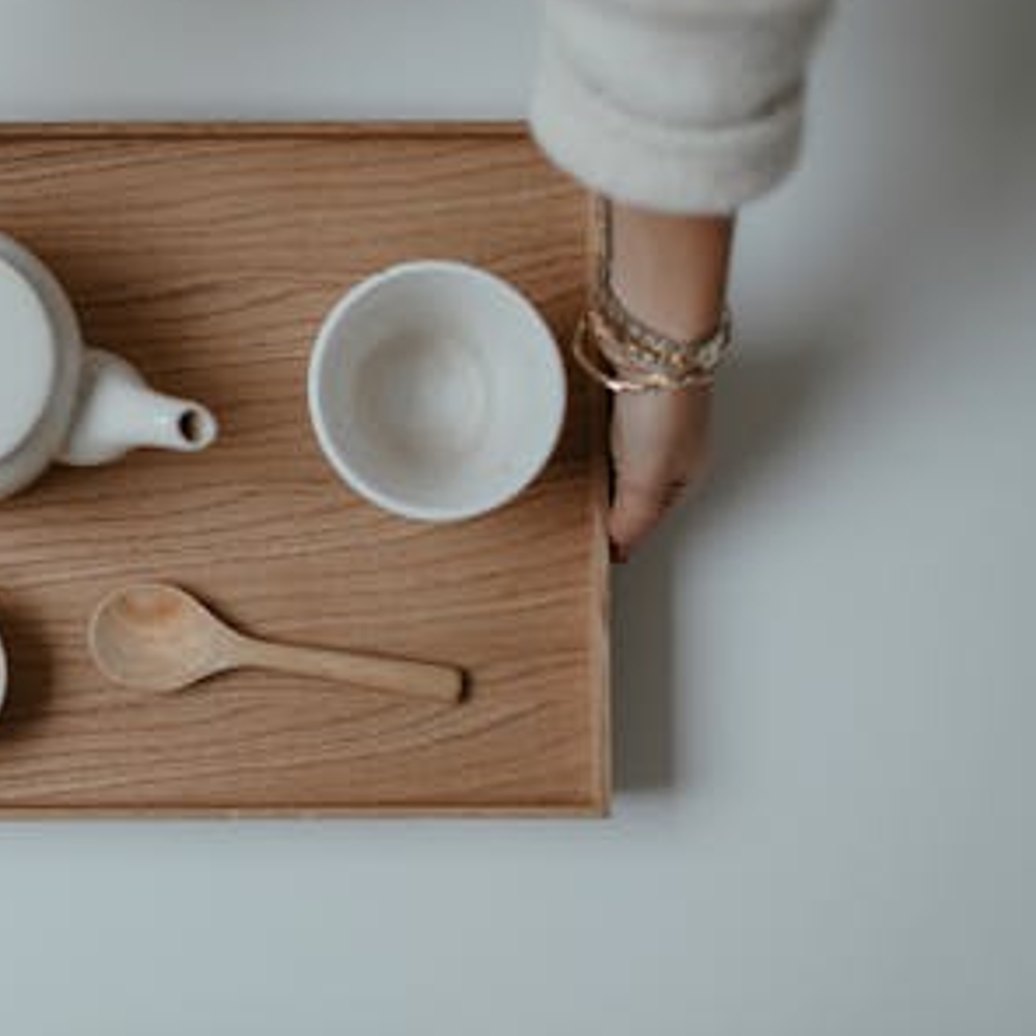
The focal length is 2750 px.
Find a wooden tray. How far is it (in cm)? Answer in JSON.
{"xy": [194, 523], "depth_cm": 105.5}
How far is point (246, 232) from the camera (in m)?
1.06
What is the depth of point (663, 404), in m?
1.00
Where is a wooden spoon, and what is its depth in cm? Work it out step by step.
Pixel: (211, 645)
Opposite edges: (89, 628), (463, 687)
Span in pixels = √((463 − 89)² + (687 − 628)²) = 379 px
Physical span ≈ 14.4 cm
Distance = focal length × physical span / span in pixels = 2750 × 14.4 / 379 = 104.5 cm
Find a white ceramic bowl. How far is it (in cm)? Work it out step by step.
Pixel: (435, 390)
Opposite edges: (365, 281), (505, 502)
Span in pixels = √((505 − 365)² + (502 − 281)²) = 262 px
Physical span ≈ 9.9 cm
Distance = focal length × physical span / span in pixels = 2750 × 9.9 / 262 = 103.9 cm
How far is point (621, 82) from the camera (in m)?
0.81
